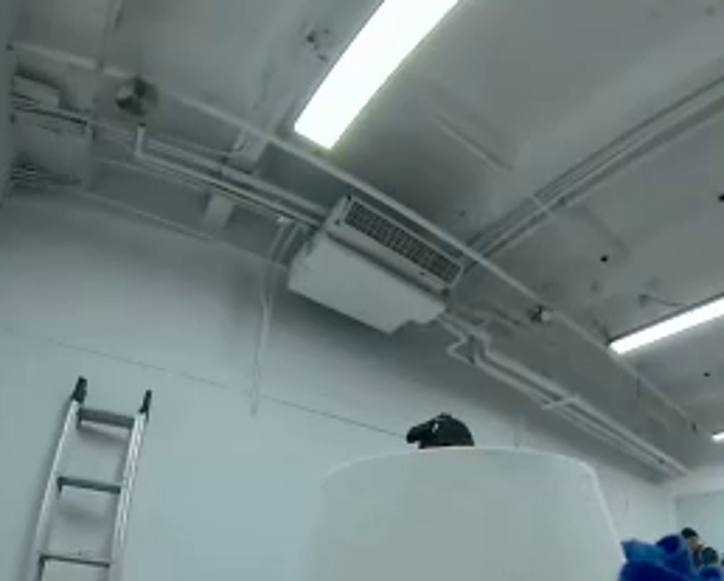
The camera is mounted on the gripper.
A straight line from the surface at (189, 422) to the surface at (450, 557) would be 249 centimeters long.
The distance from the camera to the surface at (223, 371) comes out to 257 centimeters.
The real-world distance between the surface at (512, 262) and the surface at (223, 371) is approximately 250 centimeters.
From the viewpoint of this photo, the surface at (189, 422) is 229 centimeters away.
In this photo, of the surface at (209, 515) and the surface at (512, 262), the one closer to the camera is the surface at (209, 515).
